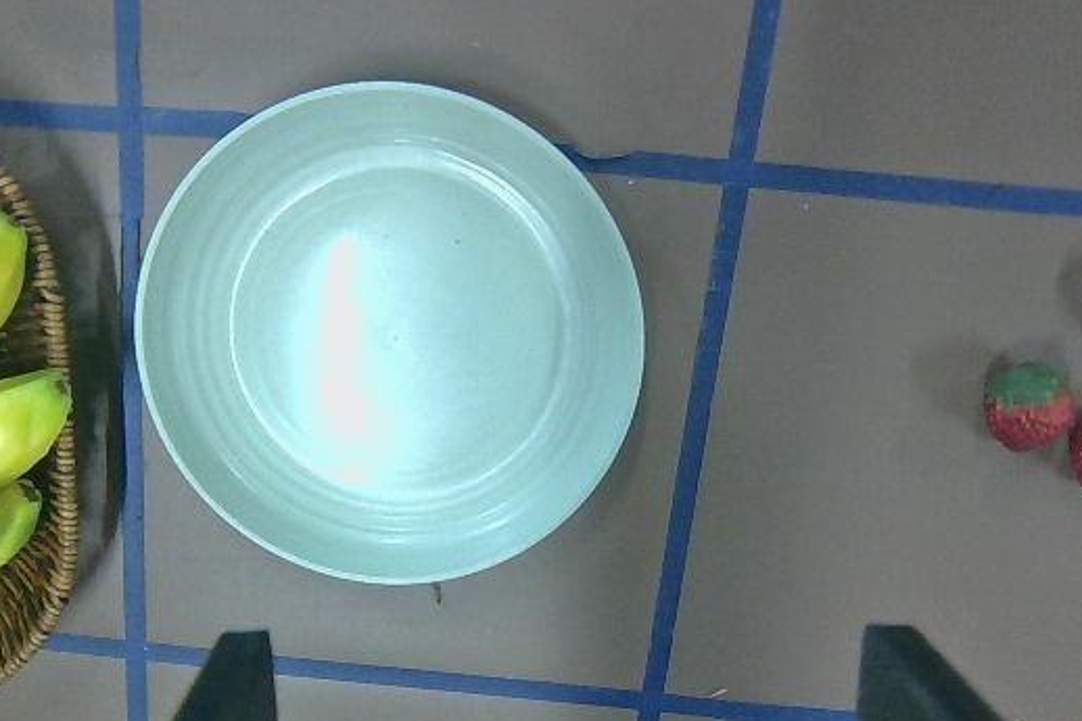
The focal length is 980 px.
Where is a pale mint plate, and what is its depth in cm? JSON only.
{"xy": [391, 331], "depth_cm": 39.6}
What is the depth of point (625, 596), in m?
0.434
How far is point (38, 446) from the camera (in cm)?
36.2
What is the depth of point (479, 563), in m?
0.403
